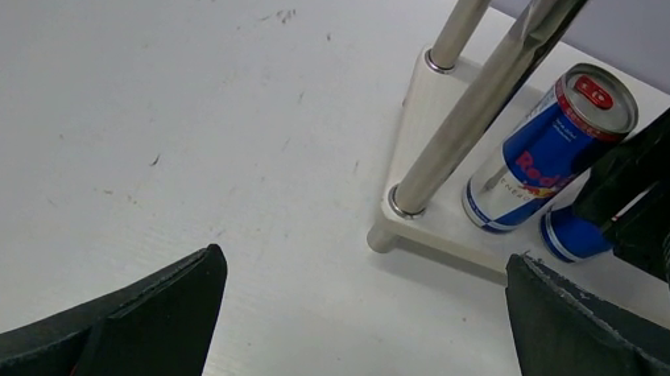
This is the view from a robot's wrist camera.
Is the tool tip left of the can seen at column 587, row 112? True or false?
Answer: True.
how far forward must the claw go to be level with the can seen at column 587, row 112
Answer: 14.2 cm ahead.
